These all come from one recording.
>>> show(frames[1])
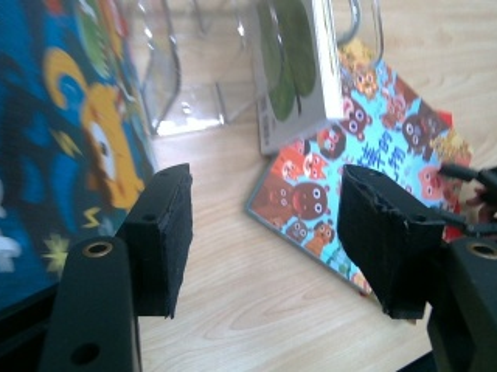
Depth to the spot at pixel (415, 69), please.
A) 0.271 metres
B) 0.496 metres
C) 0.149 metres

B)

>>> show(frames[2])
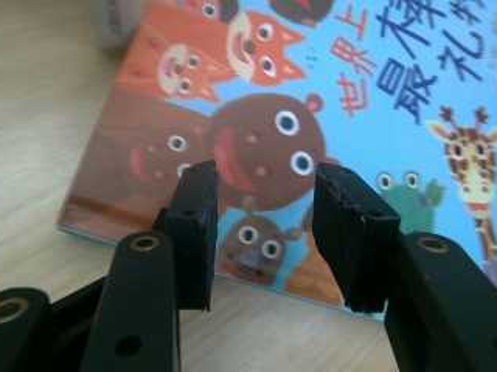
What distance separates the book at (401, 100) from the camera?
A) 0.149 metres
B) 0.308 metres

A)

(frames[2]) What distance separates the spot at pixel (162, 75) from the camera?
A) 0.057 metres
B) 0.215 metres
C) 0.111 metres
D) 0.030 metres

C)

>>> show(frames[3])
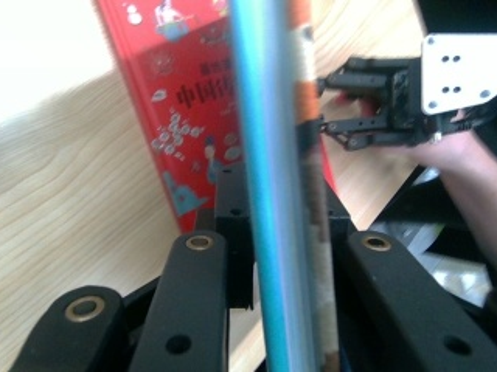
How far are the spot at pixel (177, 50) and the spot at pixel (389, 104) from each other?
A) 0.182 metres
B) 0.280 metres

A)

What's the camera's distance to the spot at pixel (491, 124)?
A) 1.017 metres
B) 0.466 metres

B)

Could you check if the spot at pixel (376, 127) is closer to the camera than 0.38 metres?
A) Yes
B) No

A)

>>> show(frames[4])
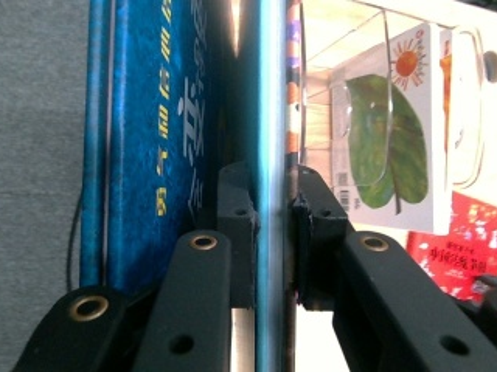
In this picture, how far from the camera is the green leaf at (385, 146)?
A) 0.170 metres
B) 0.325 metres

B)

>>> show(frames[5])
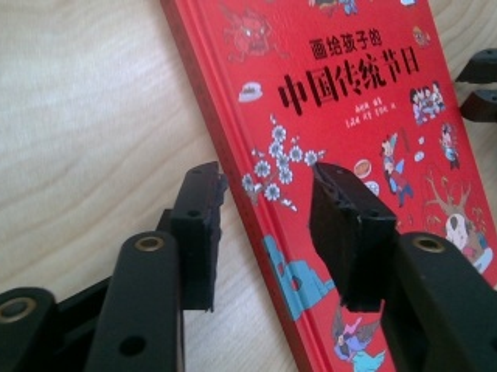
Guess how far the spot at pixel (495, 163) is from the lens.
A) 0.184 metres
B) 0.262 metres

B)

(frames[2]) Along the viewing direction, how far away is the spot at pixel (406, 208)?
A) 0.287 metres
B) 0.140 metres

B)

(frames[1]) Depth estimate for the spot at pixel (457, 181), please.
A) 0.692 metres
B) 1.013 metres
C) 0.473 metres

C)

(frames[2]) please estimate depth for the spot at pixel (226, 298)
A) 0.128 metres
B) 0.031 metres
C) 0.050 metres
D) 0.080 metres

A)

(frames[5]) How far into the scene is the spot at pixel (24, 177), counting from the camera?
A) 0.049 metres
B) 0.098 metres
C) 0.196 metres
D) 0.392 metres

B)

